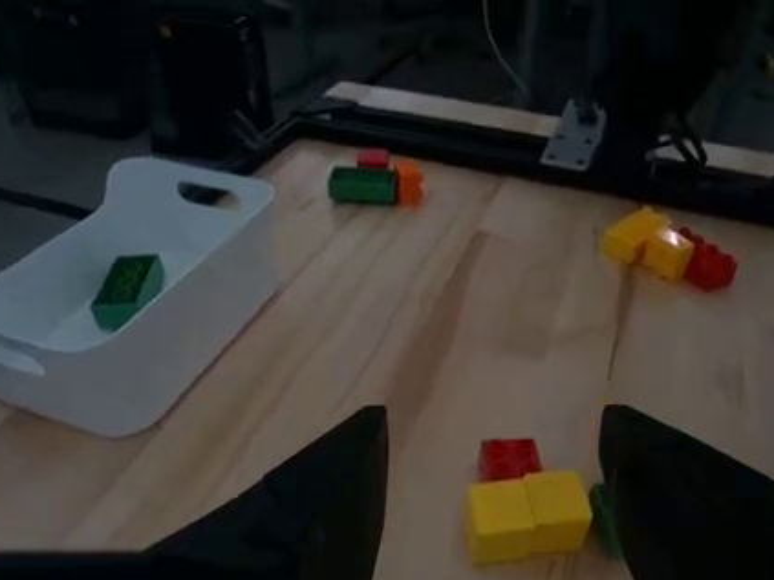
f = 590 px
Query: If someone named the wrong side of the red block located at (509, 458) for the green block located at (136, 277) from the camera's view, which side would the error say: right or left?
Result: Right
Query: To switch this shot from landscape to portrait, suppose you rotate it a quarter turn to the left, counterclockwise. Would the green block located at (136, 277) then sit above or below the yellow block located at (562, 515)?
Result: Below
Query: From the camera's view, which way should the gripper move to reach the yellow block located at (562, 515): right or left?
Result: Right
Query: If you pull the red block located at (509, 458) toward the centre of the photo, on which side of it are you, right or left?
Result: Left
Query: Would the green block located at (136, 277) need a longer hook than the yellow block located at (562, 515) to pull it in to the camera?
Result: Yes
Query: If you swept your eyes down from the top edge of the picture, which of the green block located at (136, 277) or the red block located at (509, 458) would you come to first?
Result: The green block
